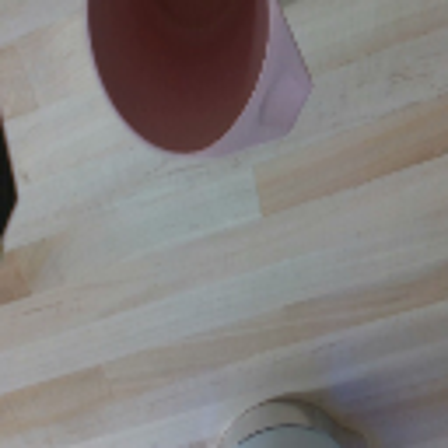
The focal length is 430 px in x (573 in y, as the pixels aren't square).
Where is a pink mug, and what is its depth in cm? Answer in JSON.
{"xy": [190, 71], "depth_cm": 24.6}
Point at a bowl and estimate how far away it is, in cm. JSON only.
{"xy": [278, 425], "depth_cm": 37.8}
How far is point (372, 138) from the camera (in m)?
0.300
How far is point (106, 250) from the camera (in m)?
0.335
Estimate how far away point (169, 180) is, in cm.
31.1
